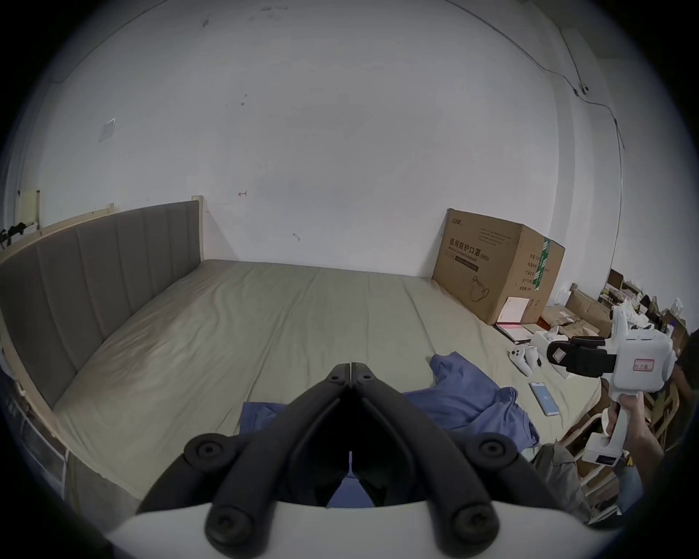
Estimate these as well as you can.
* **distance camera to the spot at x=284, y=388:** 40 cm
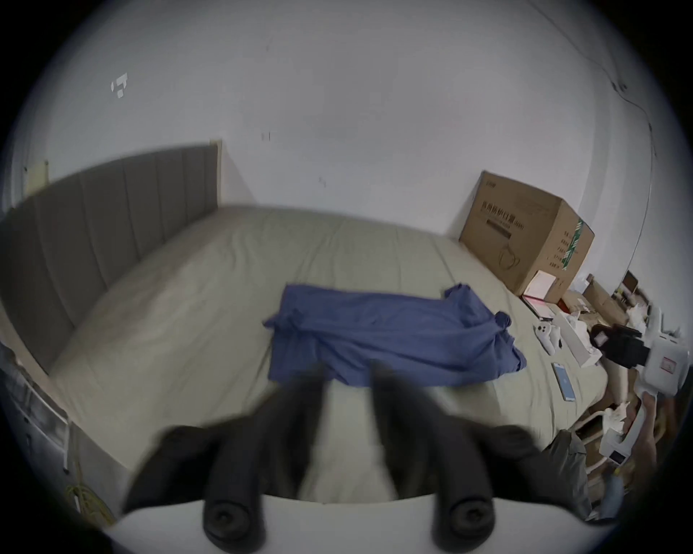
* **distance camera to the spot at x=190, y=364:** 26 cm
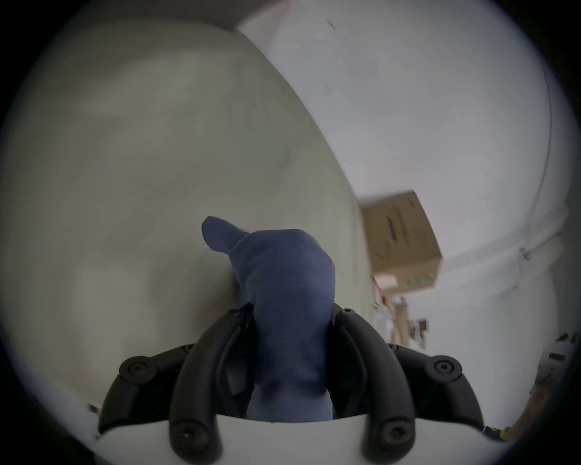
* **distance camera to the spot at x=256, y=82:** 38 cm
